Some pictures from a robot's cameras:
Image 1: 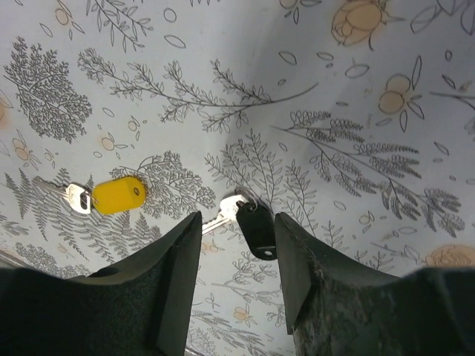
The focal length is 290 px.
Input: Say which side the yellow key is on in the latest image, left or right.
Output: left
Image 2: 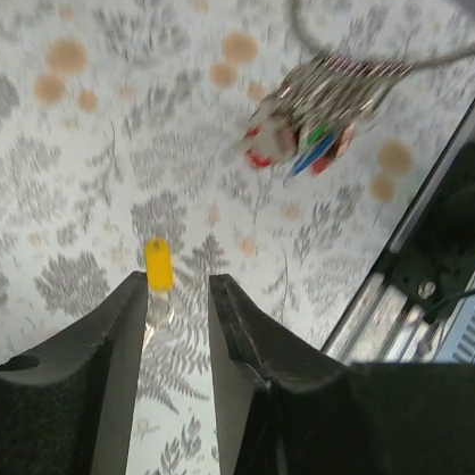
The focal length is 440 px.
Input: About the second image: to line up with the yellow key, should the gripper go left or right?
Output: left
